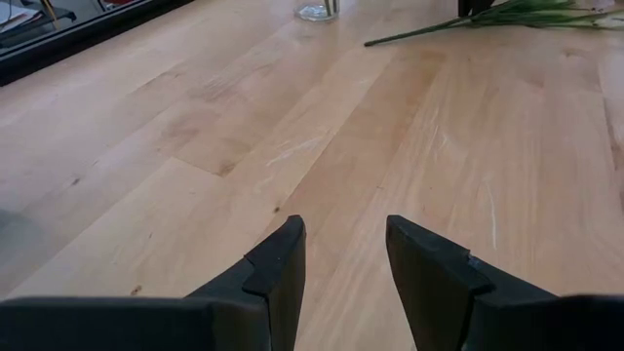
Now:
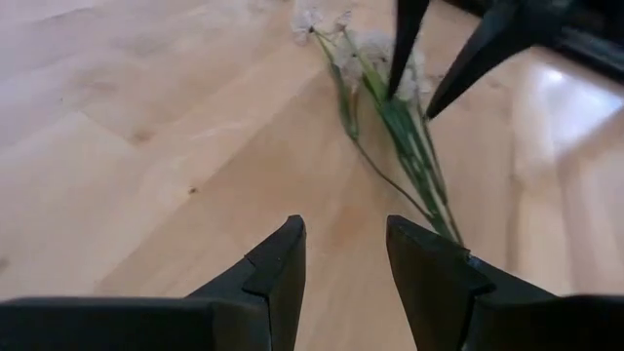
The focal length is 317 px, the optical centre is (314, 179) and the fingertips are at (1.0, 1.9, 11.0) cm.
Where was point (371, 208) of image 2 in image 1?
[452, 205]
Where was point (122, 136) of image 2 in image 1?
[210, 172]
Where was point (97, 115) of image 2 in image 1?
[187, 157]
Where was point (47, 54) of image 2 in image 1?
[143, 115]
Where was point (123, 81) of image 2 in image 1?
[203, 124]
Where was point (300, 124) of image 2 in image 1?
[367, 132]
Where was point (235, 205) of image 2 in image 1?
[316, 218]
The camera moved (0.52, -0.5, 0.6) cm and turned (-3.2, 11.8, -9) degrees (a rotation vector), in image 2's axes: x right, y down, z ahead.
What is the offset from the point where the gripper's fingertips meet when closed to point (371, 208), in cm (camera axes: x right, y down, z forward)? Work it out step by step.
Match in image 1: (452, 205)
Lens distortion: small
Corrected for the turn = (452, 205) rotated by (3.2, -11.8, 9) degrees = (376, 201)
Parallax in y = 201 - 208 = -7 px, too small to triangulate
Estimated depth ≈ 20.7 cm
Right of the camera = (x - centre x) * depth / focal length = (371 - 314) * 20.7 / 317 = 3.7 cm
Down from the camera = (y - centre y) * depth / focal length = (208 - 179) * 20.7 / 317 = 1.9 cm
Offset = (right, down, depth) - fingertips = (3.7, 1.9, 20.7) - (1.0, 1.9, 11.0) = (2.7, 0.0, 9.7) cm
Between the fingers? no
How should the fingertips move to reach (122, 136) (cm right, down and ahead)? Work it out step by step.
Match in image 1: (210, 172)
Lens distortion: small, but the shift is too small to rely on once the turn is undone
Estimated depth ≈ 19.1 cm
Right of the camera = (x - centre x) * depth / focal length = (122 - 314) * 19.1 / 317 = -11.6 cm
Down from the camera = (y - centre y) * depth / focal length = (136 - 179) * 19.1 / 317 = -2.6 cm
Offset = (right, down, depth) - fingertips = (-11.6, -2.6, 19.1) - (1.0, 1.9, 11.0) = (-12.6, -4.5, 8.1) cm
Between the fingers? no
